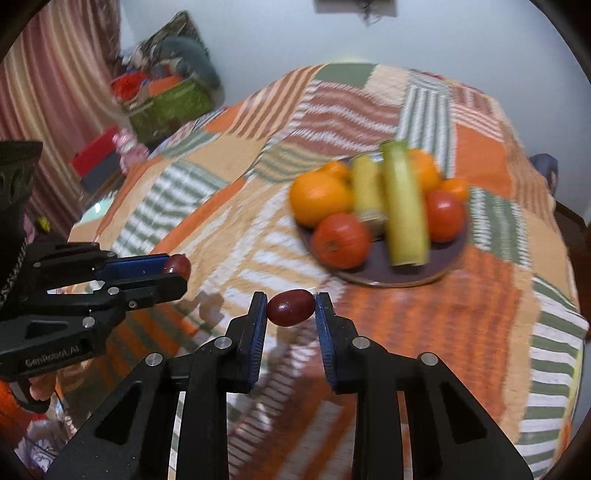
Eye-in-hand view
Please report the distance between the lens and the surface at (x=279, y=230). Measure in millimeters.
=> 234 millimetres.
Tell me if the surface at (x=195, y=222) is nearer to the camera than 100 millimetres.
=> No.
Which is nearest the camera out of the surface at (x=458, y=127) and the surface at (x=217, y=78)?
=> The surface at (x=458, y=127).
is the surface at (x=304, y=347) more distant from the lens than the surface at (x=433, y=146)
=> No.
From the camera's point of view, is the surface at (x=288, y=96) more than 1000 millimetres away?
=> No.
